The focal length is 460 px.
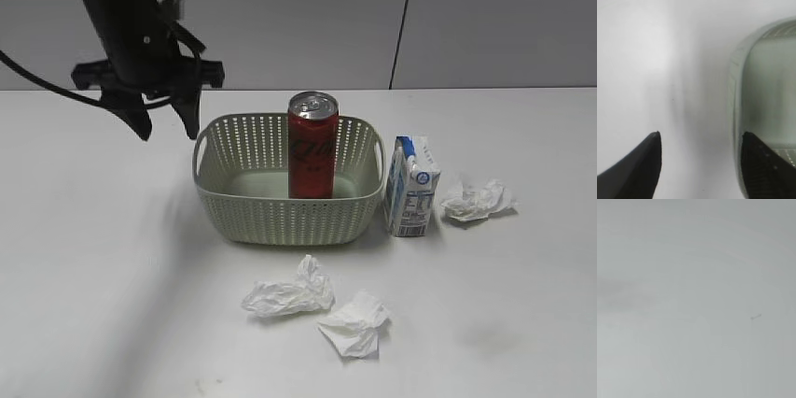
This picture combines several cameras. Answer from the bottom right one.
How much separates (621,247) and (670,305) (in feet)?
0.226

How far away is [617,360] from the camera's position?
339mm

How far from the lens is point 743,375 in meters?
0.336

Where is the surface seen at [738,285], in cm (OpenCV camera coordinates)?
(3.4, -1.0, 37.3)

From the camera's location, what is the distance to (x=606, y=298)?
0.364 meters

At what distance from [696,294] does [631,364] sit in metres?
0.075

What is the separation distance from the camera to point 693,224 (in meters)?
0.403

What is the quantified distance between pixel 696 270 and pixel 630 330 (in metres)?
0.073

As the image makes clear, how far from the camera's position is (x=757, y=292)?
37.1cm

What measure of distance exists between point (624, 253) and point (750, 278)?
0.106 meters

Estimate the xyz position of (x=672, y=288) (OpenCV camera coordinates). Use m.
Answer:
(-0.019, -0.008, 0.370)

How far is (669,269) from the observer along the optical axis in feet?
1.243

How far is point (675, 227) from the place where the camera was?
0.400 meters

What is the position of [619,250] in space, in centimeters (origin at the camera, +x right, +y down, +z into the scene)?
(-6.4, -4.0, 38.7)

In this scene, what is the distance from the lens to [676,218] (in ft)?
1.329

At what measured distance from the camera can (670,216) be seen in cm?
40.6
